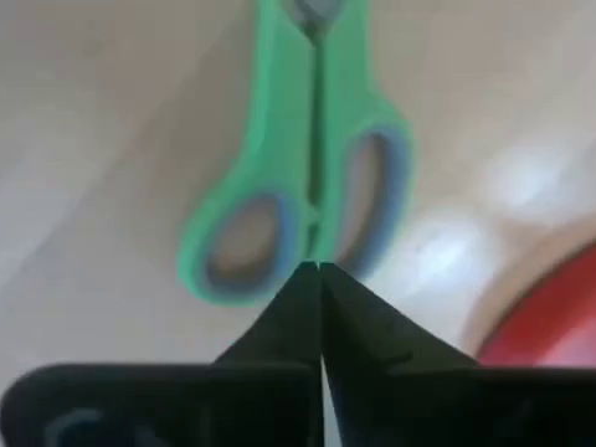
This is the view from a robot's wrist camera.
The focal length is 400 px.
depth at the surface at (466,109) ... 13 cm
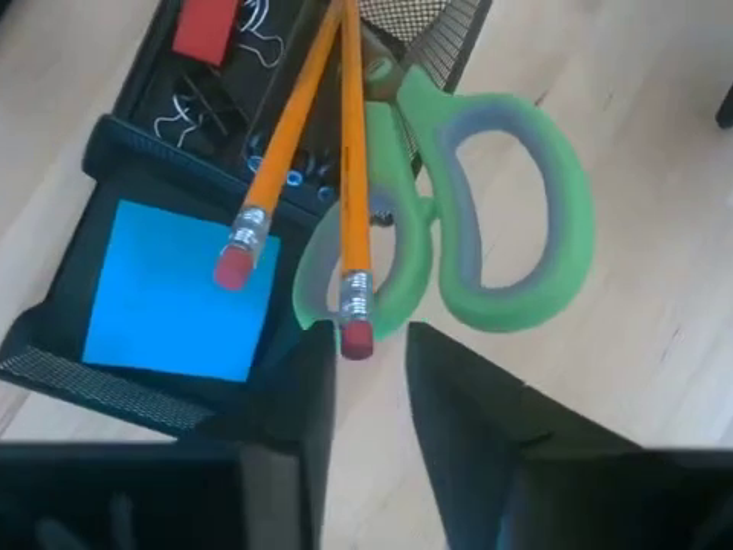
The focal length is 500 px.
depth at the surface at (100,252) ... 21 cm
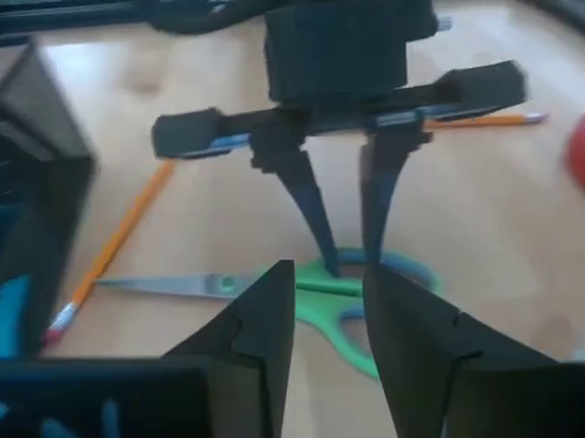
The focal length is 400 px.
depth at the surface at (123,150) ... 33 cm
